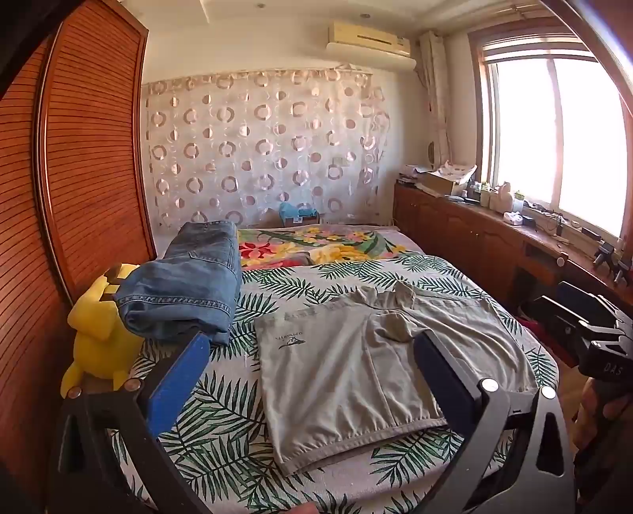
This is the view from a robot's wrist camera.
**Let me know the depth of point (x=459, y=252). [metres] Tell me briefly.**
The camera is separated from point (x=459, y=252) by 1.54 meters.

**How far away does point (x=301, y=396) sit from the point where this was shot? [metres] Tell me briefly.**
Point (x=301, y=396) sits 0.26 meters from the camera.

**Point (x=456, y=291) or point (x=436, y=109), farther from camera? Tell me briefly.**
Of point (x=456, y=291) and point (x=436, y=109), the camera is farther from point (x=436, y=109).

**Hey, which is nearer the camera, point (x=274, y=157) or point (x=493, y=232)? Tell me briefly.**
In the depth comparison of point (x=274, y=157) and point (x=493, y=232), the closer one is point (x=493, y=232).

**what depth is point (x=390, y=86) at
[metres] Tell me briefly.**
Point (x=390, y=86) sits 1.79 meters from the camera.

**So how far is point (x=274, y=157) from point (x=390, y=86)? [metres] Tell me briefly.**
The segment joining point (x=274, y=157) and point (x=390, y=86) has a length of 1.34 meters.

